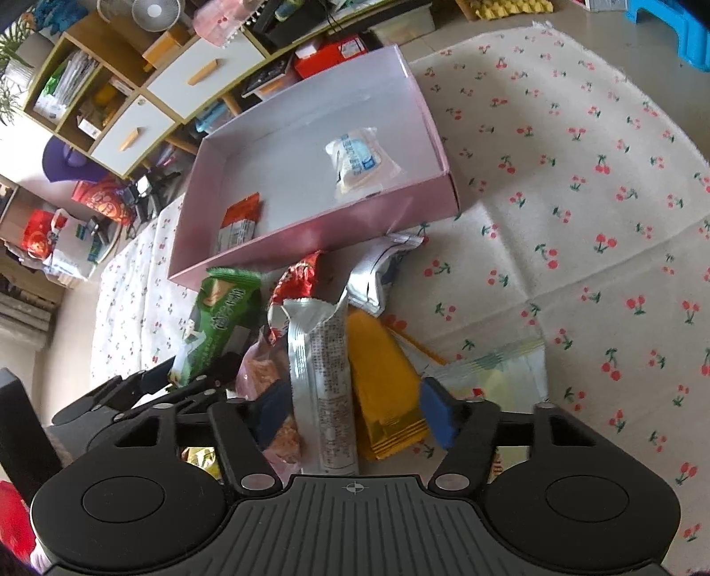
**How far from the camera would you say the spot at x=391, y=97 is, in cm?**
Its depth is about 28.4 cm.

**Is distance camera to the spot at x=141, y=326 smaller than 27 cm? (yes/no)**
No.

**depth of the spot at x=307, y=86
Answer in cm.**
29.3 cm.

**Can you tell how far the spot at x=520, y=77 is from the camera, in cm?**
22.6 cm.

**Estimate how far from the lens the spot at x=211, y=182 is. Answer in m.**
0.335 m or so.

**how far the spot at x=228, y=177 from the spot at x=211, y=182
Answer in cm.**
The distance is about 2.3 cm.

